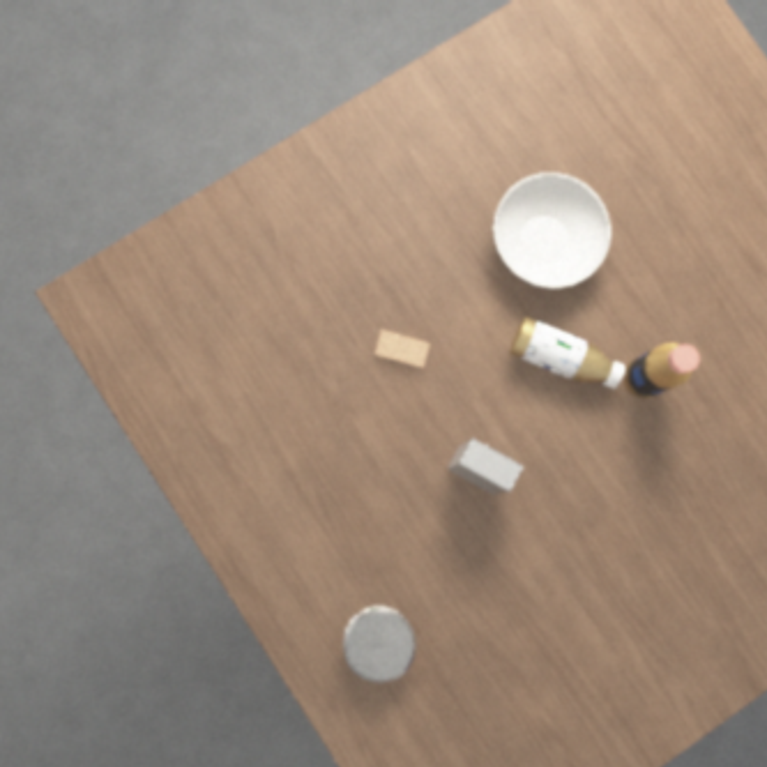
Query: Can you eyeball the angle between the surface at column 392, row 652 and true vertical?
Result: 90 deg
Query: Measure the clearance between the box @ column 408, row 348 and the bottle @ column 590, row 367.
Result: 100 millimetres
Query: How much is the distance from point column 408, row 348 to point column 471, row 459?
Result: 179 millimetres
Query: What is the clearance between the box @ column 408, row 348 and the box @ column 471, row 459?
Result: 107 millimetres
